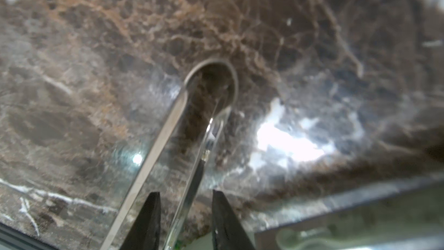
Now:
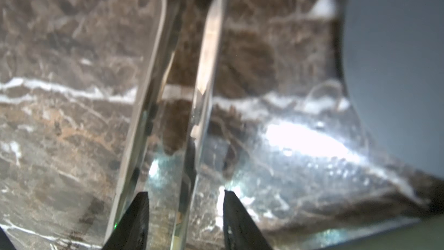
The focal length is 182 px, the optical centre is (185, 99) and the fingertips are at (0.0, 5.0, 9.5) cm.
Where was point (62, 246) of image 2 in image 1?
[35, 200]
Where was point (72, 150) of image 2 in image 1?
[68, 37]
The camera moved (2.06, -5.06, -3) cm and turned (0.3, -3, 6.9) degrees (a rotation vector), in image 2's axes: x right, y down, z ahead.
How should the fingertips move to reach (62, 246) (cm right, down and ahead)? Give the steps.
Match in image 1: (35, 200)
Lens distortion: small, but non-square pixels can throw off triangulation
Depth ≈ 20.3 cm
Right of the camera ≈ -13.9 cm
Down from the camera ≈ 15.4 cm
Offset = (right, down, depth) − fingertips = (-13.9, 15.4, 20.3) − (0.0, 5.0, 9.5) = (-13.9, 10.4, 10.8) cm
Would closing now pinch that exact spot? no
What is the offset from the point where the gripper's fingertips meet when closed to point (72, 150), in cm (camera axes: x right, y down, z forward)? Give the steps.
Match in image 1: (68, 37)
Lens distortion: small
Without the rotation = (68, 37) rotated by (-0.3, 3, -6.9) degrees = (75, 53)
Shift in y = 53 − 150 = -97 px
Pixels from centre = 53 − 99 = -46 px
Depth = (focal length × move down − pixels from centre × move ahead) ÷ shift = (182 × (-5.06) − (-46) × (-3)) ÷ (-97) = (-920.92 − 138) ÷ (-97) = -1058.92 ÷ (-97) = 10.9 cm
Right of the camera ≈ -6.8 cm
Down from the camera ≈ 2.9 cm
Offset = (right, down, depth) − fingertips = (-6.8, 2.9, 10.9) − (0.0, 5.0, 9.5) = (-6.8, -2.1, 1.4) cm
Would closing now pinch that exact spot? no
